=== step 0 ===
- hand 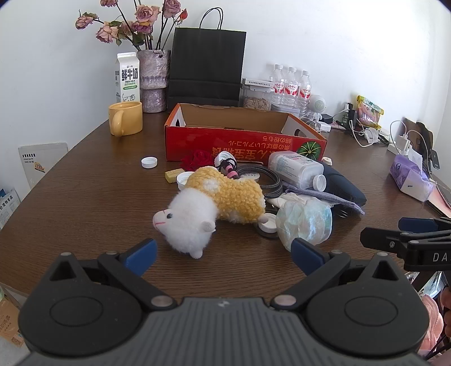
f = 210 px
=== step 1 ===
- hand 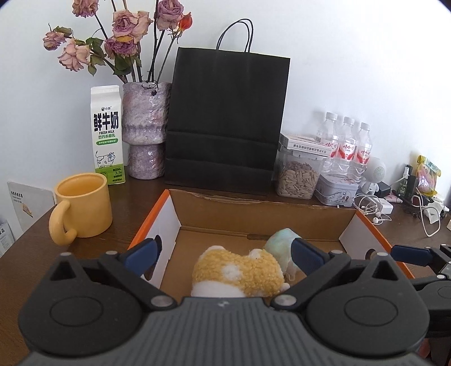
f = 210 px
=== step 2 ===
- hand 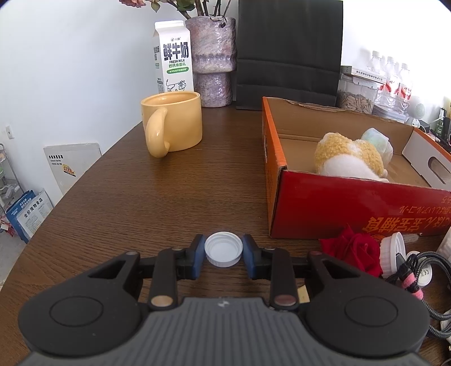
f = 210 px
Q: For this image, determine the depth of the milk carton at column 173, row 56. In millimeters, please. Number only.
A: 382
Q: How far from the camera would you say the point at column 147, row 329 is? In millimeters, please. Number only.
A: 45
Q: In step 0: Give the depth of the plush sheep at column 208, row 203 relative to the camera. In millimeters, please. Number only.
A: 227
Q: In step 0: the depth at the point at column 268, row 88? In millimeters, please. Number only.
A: 672
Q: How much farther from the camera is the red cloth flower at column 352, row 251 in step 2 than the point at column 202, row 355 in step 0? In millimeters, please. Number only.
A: 81
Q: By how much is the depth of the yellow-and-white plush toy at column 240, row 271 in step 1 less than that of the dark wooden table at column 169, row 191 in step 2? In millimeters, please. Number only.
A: 35
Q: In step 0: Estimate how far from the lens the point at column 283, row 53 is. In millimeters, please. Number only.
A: 714
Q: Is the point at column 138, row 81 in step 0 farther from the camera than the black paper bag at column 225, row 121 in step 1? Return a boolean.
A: True
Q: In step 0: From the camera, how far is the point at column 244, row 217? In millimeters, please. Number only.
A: 245
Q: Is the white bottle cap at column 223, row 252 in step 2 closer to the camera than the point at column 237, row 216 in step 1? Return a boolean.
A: True
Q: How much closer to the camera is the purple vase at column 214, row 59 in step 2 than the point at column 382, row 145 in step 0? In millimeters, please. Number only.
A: 351
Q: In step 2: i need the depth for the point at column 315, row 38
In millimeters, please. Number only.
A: 361
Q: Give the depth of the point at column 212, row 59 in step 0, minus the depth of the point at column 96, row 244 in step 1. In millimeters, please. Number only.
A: 355
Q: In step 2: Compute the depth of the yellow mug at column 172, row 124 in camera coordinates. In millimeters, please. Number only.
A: 278
